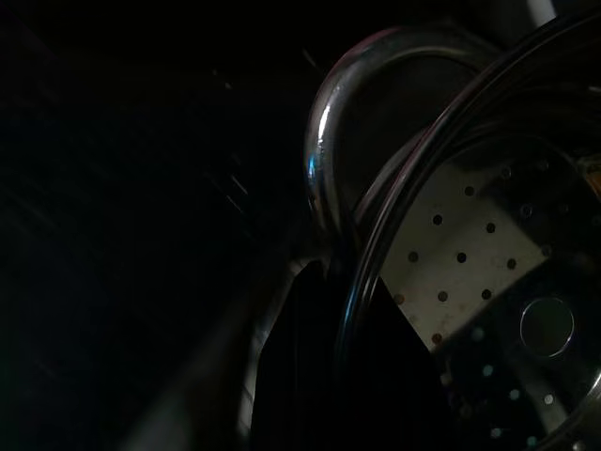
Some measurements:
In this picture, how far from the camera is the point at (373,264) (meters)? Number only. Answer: 0.072
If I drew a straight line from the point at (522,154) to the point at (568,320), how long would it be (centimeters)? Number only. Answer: 7.7
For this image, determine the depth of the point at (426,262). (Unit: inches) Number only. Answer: 6.0
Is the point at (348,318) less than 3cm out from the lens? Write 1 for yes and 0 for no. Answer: 0
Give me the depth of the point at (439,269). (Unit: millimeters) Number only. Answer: 154
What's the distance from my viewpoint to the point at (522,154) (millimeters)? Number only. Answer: 150
